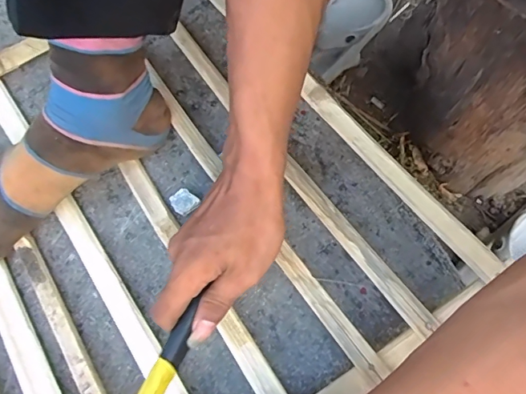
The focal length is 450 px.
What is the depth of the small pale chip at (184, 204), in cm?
44.5
